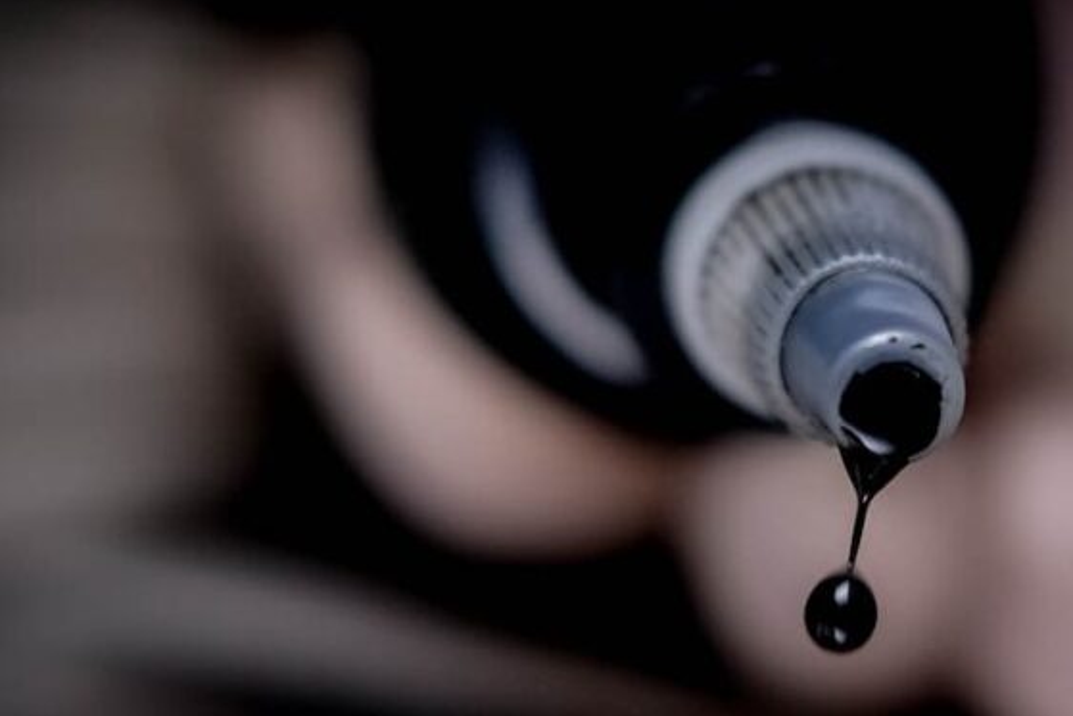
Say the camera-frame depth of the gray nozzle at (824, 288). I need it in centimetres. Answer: 11.1 cm
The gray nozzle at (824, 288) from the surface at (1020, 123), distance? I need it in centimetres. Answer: 4.8 cm
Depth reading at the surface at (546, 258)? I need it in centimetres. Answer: 15.1 cm
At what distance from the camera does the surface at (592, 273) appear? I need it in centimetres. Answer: 14.8 cm
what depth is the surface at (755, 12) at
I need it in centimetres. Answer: 14.4 cm
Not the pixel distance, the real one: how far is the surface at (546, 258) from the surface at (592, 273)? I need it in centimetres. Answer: 0.4 cm
